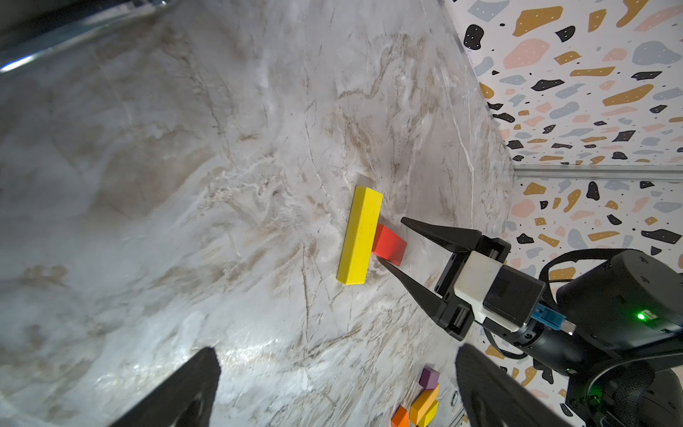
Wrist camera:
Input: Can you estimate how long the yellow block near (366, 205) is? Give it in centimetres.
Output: 8.9 cm end to end.
